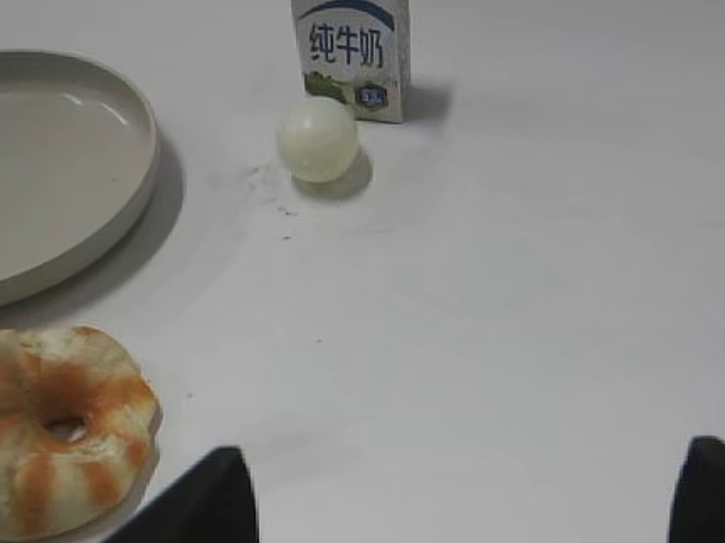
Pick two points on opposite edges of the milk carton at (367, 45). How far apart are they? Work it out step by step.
Actual size ~ 6.2 cm
Edge pixels: (298, 45), (409, 45)
Size in the image = 409 - 298 = 111 px
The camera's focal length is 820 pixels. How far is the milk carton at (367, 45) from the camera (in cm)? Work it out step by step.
Depth = focal length * actual size / size in the image = 820 * 6.2 / 111 = 45.8 cm
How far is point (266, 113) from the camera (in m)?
0.523
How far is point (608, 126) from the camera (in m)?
0.519
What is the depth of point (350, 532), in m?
0.348
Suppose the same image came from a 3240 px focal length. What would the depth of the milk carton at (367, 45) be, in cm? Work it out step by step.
Depth = focal length * actual size / size in the image = 3240 * 6.2 / 111 = 181.0 cm
